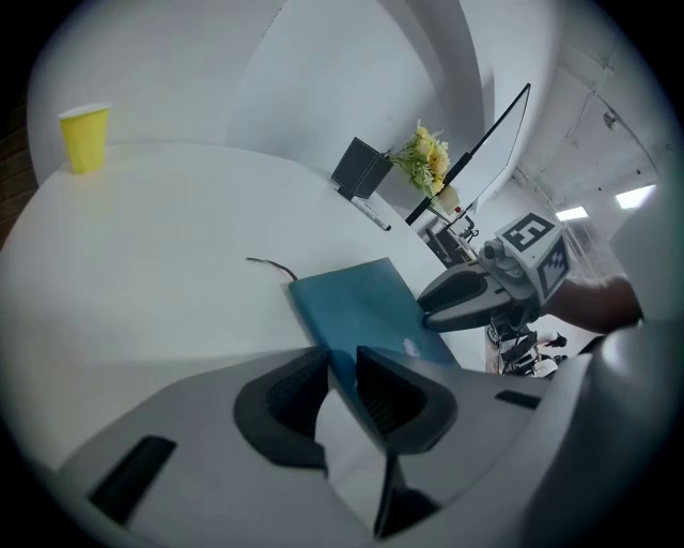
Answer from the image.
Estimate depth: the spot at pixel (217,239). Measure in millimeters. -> 119 millimeters
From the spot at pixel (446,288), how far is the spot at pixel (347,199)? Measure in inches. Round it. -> 10 inches
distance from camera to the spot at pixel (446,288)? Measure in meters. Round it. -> 0.20 meters
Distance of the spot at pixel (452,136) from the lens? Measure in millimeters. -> 737 millimeters
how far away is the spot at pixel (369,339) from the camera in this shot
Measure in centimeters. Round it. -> 13 centimeters
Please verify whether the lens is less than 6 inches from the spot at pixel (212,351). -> yep
